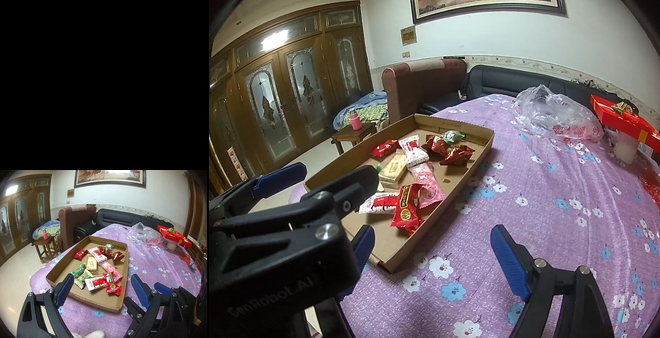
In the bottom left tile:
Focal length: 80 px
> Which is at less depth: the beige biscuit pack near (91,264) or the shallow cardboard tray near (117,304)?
The shallow cardboard tray is the nearer one.
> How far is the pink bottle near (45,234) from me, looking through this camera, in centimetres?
103.9 cm or so.
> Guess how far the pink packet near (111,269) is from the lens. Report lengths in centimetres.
Close to 25.1 cm.
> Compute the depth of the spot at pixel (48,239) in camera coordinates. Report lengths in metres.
1.081 m or so.
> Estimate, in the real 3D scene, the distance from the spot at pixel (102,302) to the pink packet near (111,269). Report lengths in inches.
Approximately 4.3 in.
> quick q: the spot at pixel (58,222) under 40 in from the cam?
no
